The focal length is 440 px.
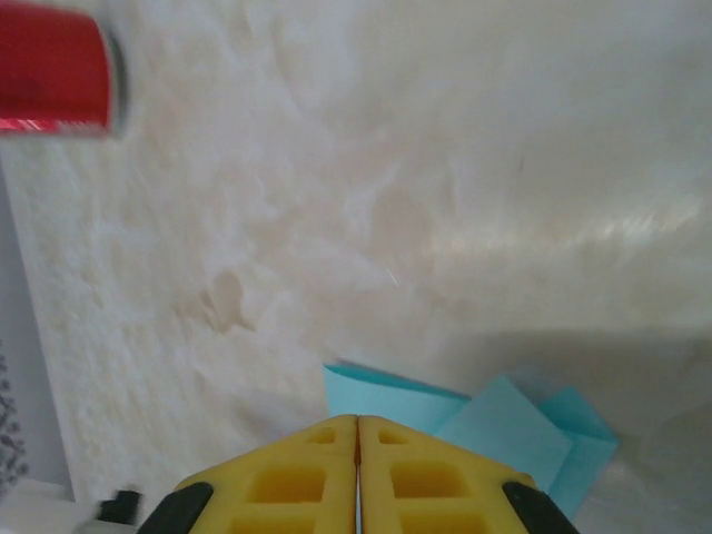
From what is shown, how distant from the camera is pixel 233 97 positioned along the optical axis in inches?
6.40

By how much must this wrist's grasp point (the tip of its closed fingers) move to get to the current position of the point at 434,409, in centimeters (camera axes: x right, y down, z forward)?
(2.1, 0.2, 2.6)

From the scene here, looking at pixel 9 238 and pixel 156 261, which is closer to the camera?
pixel 156 261

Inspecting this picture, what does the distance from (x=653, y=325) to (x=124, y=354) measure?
0.329m

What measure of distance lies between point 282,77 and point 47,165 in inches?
13.74

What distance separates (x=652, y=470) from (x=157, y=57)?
0.234m

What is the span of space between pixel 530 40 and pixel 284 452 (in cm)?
9.1

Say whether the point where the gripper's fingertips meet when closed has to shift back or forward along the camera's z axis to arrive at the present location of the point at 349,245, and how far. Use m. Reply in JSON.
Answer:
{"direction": "forward", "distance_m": 0.039}

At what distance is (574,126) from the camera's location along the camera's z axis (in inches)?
3.29

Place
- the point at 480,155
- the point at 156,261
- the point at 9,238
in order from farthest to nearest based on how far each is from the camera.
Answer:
the point at 9,238 → the point at 156,261 → the point at 480,155

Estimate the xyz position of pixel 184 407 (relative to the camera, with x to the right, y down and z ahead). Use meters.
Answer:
(-0.099, 0.078, 0.250)

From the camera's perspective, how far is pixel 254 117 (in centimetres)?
15.5

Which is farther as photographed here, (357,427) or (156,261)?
(156,261)

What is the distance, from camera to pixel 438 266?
0.364ft

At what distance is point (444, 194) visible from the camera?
0.349 feet

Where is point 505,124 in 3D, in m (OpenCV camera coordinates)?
(0.032, -0.032, 0.093)

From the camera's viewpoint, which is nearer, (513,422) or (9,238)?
(513,422)

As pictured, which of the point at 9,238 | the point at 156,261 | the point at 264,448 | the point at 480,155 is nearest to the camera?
the point at 264,448

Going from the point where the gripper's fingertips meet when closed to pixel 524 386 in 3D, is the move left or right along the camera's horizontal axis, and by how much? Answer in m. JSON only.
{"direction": "right", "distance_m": 0.038}

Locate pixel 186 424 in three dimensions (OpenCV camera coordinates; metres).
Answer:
(-0.099, 0.089, 0.252)

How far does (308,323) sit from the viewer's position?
0.153 meters

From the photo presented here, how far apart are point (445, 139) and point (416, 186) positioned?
14mm

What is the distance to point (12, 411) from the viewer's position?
1.903 feet

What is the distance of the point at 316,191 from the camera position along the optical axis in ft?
0.454

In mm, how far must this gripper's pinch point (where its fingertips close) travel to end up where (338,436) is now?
15

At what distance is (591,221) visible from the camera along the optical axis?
0.277 feet

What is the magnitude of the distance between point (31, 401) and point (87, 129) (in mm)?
539
